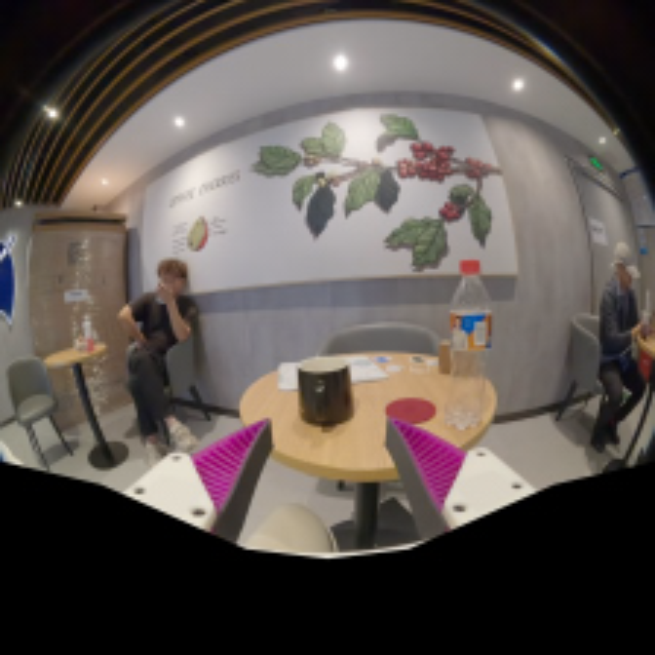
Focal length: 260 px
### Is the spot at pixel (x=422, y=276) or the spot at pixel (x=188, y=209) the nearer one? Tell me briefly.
The spot at pixel (x=422, y=276) is nearer the lens.

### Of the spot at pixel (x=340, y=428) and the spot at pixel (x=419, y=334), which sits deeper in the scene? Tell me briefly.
The spot at pixel (x=419, y=334) is farther.

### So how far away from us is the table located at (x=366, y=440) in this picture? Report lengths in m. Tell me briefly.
It's roughly 0.3 metres from the lens.

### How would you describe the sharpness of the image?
Somewhat soft and low in resolution.

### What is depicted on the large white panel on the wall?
The panel depicts a branch with green leaves and clusters of red berries, alongside some text.

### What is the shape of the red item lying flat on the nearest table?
The red item is flat and round, like a disc.

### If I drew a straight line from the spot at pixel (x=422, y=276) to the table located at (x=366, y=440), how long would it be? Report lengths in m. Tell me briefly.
It comes to 1.2 metres.

